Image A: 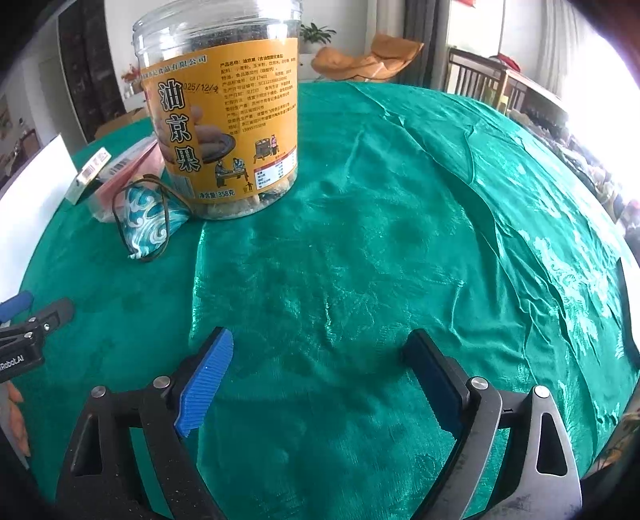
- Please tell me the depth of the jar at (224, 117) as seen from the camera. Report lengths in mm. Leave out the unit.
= 112
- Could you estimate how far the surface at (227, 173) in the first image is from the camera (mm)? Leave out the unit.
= 143
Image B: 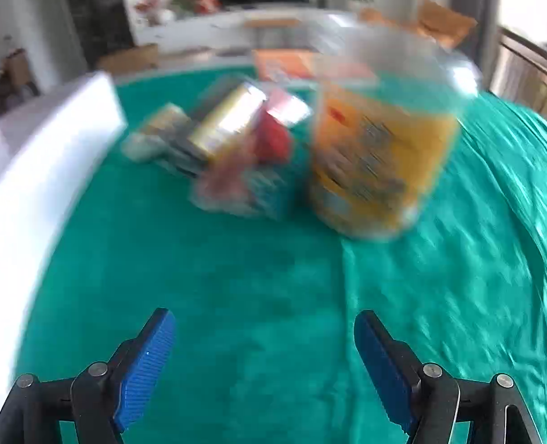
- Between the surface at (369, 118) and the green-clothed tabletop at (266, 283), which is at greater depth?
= green-clothed tabletop at (266, 283)
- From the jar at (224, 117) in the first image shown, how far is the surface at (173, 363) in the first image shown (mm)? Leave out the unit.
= 138
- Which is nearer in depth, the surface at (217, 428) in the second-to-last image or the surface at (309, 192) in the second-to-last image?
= surface at (217, 428) in the second-to-last image
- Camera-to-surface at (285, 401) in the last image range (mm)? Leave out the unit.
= 148
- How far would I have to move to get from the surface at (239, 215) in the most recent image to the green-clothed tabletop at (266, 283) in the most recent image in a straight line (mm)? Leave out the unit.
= 61
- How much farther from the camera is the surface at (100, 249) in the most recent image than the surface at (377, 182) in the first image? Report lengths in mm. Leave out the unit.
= 35
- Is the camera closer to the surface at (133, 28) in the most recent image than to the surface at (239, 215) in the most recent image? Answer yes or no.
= No
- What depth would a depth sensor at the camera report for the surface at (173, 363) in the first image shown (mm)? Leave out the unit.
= 110
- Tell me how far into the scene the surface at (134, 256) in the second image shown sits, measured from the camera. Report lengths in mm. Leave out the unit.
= 225
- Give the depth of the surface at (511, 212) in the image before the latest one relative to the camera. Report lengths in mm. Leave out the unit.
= 181
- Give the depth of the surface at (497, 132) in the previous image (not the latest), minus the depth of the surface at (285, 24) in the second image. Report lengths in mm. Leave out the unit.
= -1827
